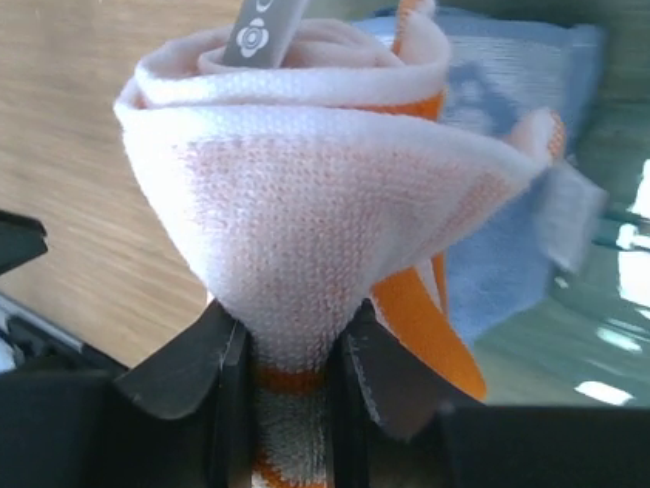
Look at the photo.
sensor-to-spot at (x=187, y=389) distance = 75 millimeters
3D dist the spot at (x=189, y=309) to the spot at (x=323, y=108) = 379 millimeters
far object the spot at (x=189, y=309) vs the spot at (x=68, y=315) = The spot at (x=68, y=315)
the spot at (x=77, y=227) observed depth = 513 millimeters
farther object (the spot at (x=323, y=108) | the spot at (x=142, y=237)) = The spot at (x=142, y=237)
